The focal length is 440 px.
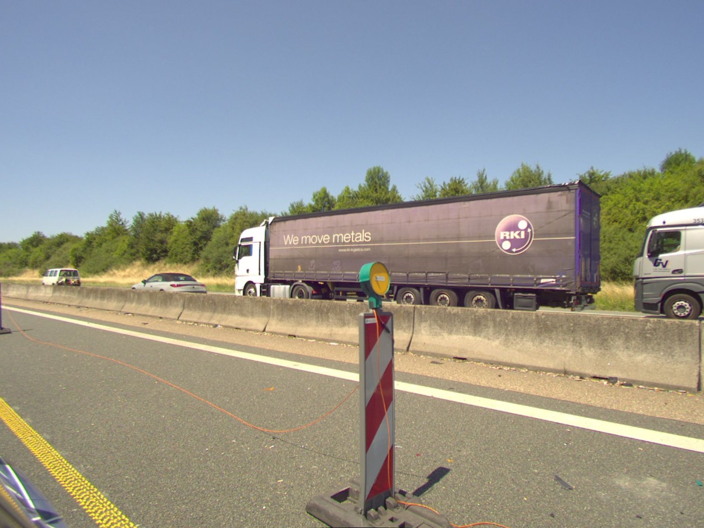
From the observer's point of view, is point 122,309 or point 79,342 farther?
point 122,309

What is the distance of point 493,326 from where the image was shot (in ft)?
21.8

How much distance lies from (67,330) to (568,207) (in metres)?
13.6

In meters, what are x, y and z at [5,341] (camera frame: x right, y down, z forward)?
(-7.43, 1.62, 9.67)

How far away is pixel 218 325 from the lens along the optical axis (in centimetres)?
1130

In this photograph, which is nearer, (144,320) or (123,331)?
(123,331)

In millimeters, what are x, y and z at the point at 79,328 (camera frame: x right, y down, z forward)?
(-7124, 1632, 11745)

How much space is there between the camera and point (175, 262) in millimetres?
61441

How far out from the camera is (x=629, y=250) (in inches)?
433

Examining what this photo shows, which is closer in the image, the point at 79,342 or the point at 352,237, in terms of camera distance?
the point at 79,342

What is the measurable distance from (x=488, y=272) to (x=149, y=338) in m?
9.52

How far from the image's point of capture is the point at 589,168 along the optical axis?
36.4 m

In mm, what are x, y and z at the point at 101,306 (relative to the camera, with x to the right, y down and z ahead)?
(-9244, 1518, 16570)

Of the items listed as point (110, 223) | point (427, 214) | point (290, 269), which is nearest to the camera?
point (427, 214)

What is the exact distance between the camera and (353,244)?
56.8 ft

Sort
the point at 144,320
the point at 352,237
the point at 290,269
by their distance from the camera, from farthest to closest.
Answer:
the point at 290,269 → the point at 352,237 → the point at 144,320

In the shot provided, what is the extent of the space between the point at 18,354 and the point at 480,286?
11.6 metres

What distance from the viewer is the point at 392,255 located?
15996 millimetres

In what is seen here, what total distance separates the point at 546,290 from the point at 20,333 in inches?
541

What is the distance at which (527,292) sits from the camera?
43.6ft

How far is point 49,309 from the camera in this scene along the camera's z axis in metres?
17.6

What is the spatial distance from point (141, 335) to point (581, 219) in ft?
37.8

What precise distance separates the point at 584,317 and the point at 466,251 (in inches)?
327
